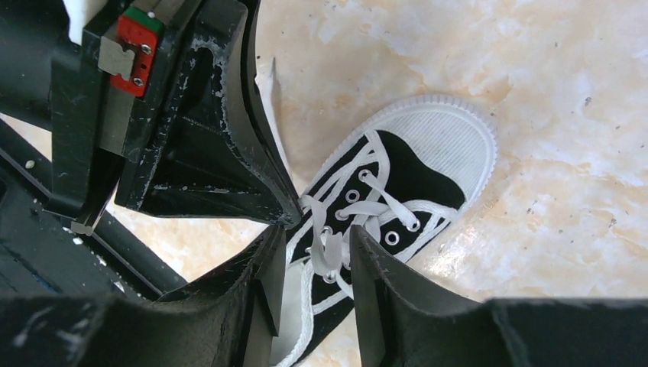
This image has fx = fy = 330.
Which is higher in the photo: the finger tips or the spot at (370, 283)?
the finger tips
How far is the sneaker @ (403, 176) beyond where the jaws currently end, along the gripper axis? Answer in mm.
59
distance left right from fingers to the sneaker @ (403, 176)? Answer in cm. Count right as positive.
5.4
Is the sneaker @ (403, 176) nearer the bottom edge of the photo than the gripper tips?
no
